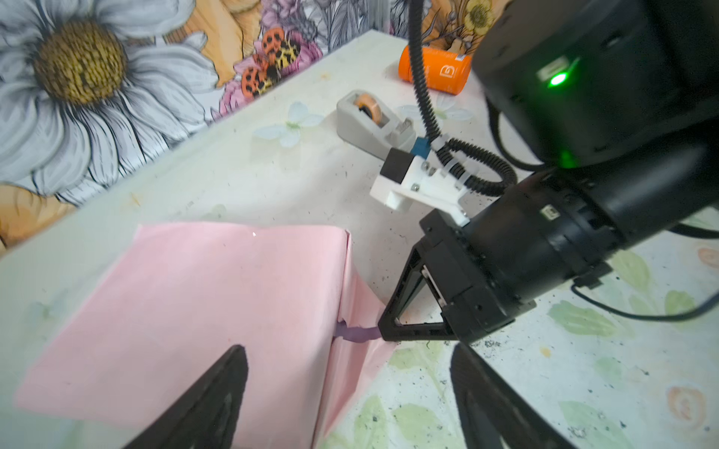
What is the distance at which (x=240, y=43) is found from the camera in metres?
0.45

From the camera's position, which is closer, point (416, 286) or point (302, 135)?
point (416, 286)

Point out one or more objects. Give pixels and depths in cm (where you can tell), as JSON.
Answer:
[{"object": "paper", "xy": [195, 303]}, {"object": "grey tape dispenser", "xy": [370, 121], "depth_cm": 34.9}]

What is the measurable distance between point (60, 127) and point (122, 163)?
0.264ft

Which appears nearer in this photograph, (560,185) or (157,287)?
(560,185)

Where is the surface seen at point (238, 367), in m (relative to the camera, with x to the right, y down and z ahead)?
(-0.040, 0.050, 0.090)

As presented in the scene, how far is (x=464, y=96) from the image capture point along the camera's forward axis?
16.79 inches

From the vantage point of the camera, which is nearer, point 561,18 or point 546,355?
point 561,18

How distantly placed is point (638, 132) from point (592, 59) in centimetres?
3.6

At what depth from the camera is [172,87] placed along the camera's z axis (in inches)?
16.11

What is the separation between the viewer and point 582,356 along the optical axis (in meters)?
0.22

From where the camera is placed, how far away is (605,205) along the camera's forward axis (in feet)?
0.39

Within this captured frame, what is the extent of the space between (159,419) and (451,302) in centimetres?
12.7

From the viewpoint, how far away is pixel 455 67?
0.39m

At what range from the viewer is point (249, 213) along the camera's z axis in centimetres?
33.3

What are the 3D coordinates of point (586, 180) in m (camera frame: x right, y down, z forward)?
(0.115, -0.016, 0.123)

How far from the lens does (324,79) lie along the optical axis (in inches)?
19.53
